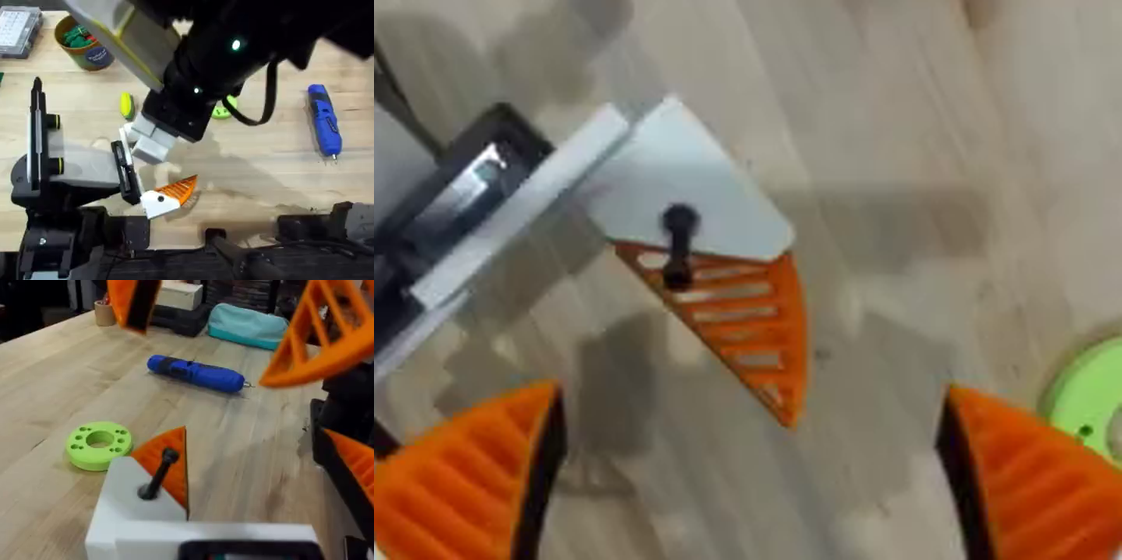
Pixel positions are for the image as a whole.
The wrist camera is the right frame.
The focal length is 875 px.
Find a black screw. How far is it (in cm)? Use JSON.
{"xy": [676, 227], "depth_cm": 23.8}
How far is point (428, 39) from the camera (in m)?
0.39
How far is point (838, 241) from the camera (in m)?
0.41
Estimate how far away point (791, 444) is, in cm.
43.3
